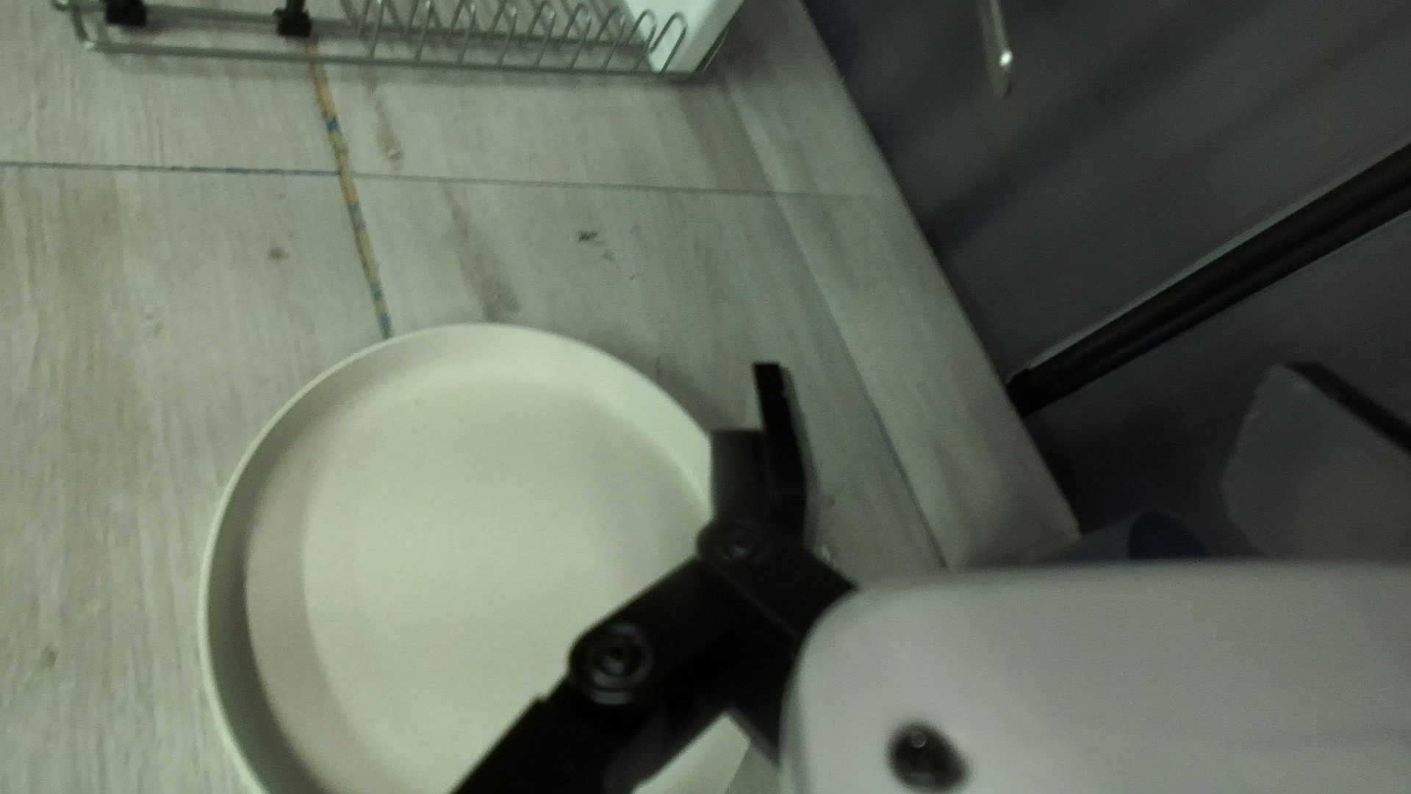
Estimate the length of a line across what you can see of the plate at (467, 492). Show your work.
True size: about 23.6 cm
Edge pixels: (227, 737), (611, 358)
Apparent size = sqrt((611 - 227)^2 + (737 - 358)^2) = 540 px
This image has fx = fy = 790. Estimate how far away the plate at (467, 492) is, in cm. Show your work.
Depth = focal length * true size / apparent size = 790 * 23.6 / 540 = 34.5 cm
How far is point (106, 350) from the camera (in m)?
0.33
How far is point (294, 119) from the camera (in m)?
0.42
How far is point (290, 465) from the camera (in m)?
0.34
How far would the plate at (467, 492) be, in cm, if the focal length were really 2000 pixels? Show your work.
Depth = focal length * true size / apparent size = 2000 * 23.6 / 540 = 87.4 cm
